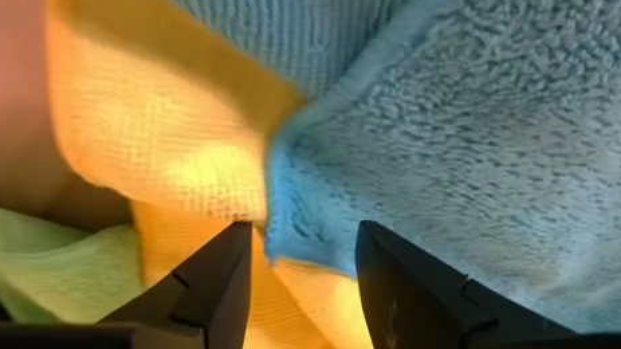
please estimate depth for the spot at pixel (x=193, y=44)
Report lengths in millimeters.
93 mm

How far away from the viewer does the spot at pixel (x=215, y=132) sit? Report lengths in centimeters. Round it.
11 cm

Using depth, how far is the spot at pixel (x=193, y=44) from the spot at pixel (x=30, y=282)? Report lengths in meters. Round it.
0.08 m

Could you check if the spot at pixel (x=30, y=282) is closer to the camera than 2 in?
no

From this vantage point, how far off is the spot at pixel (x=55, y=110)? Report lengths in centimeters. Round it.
9 cm

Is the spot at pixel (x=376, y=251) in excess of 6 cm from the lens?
yes

